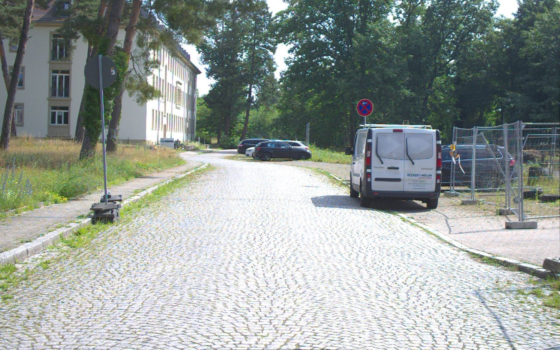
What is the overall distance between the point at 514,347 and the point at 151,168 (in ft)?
100

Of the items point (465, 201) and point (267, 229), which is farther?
point (465, 201)

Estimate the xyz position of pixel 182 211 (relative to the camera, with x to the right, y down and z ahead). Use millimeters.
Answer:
(-1926, 789, 20068)

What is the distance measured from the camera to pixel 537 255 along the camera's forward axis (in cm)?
1425

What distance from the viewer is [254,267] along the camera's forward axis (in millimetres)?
11876

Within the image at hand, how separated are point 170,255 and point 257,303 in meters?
3.86

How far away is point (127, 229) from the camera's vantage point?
16.4 m

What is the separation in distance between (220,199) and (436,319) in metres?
15.6

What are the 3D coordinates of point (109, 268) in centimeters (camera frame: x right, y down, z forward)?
(-196, 112, 1165)

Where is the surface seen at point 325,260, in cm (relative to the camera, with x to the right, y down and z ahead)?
(61, 113, 1278)

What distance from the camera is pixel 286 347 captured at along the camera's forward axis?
294 inches

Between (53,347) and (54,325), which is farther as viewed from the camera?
(54,325)

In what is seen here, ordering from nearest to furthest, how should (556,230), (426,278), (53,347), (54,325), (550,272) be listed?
(53,347), (54,325), (426,278), (550,272), (556,230)

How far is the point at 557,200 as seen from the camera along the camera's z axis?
26.0 meters

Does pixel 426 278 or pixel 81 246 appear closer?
pixel 426 278

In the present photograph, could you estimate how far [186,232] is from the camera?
52.1 ft

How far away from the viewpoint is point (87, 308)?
8976 mm

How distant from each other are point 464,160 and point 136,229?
14.8 meters

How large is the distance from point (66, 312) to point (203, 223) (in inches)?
343

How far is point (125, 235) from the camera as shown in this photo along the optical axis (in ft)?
50.6

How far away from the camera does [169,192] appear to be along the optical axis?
26657 mm

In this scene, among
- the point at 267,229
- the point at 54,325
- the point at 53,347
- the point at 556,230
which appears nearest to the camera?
the point at 53,347

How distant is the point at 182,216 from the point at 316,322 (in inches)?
418
